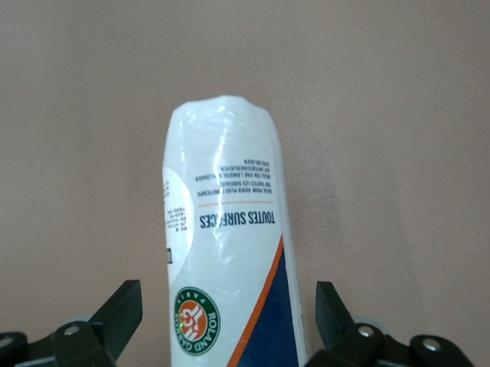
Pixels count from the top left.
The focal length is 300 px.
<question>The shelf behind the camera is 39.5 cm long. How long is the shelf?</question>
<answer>The shelf is 39.5 cm long.</answer>
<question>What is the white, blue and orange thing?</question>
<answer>A tennis ball tube</answer>
<question>Work out how much the end effector should move sideways and vertically to point at the can at (223,199). Use metres. Number only. Positive means right and up.</question>
<answer>[-0.002, 0.057]</answer>
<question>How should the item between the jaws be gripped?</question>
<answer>Close the jaws evenly on its sides, gently enough not to crush it or tear its wrapping.</answer>
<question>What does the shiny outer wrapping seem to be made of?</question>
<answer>Plastic film</answer>
